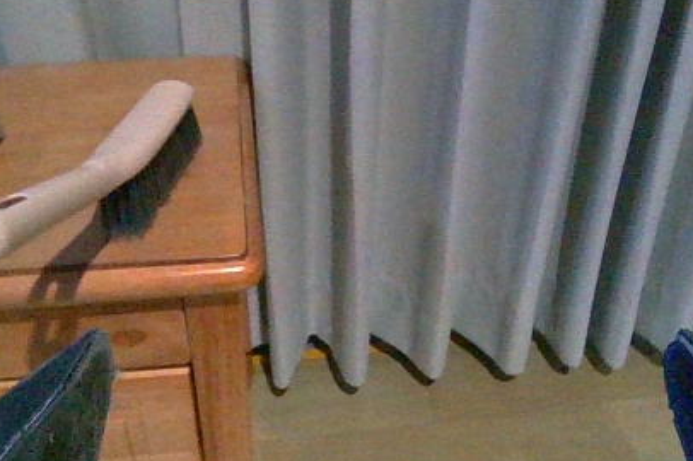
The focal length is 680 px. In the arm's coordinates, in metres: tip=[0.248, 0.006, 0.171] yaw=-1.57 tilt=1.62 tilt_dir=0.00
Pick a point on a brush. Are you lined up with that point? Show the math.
Brush: at (132, 173)
Going straight down, the gripper lands: below the image
Error right in the image ≈ -0.136 m
Error up in the image ≈ 0.314 m
Image right, in the arm's axes = (cos(yaw), sin(yaw)) = (cos(-1.57), sin(-1.57)) = (0.001, -1.000)
Image up, in the arm's axes = (-sin(yaw), cos(yaw)) = (1.000, 0.001)
Move = error right × image right + error up × image up = -0.136 × (0.001, -1.000) + 0.314 × (1.000, 0.001) = (0.314, 0.136) m
Target = tip + move = (0.248, 0.006) + (0.314, 0.136) = (0.562, 0.142) m
Length of the move = √(0.314² + 0.136²) = 0.342 m
Lined up (within 0.02 m)? 0.342 ≥ 0.02, so no
